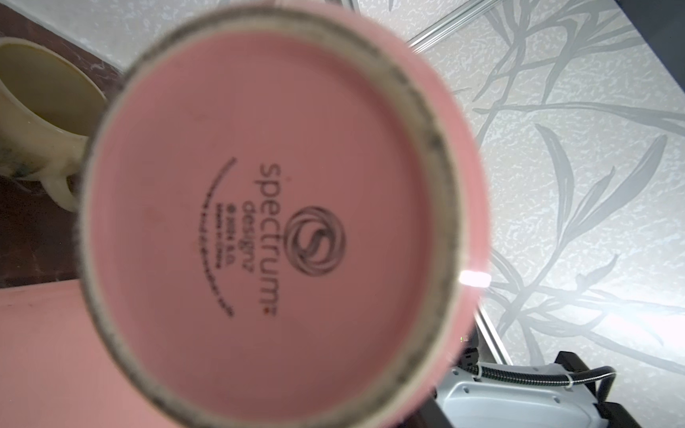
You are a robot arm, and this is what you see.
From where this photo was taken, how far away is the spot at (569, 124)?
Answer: 668 millimeters.
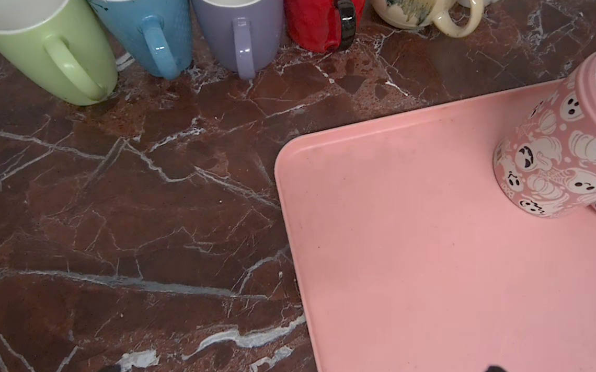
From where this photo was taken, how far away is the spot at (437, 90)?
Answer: 374 millimeters.
